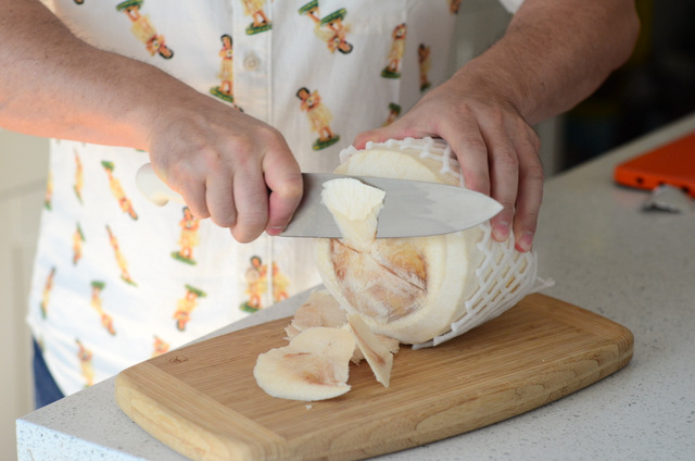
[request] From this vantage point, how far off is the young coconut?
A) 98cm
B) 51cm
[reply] A
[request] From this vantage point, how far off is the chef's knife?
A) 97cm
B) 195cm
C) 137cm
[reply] A
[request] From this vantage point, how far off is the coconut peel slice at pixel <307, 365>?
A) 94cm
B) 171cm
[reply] A
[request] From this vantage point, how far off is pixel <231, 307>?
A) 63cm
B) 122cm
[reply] B
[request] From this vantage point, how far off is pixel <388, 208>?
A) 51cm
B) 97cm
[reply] B
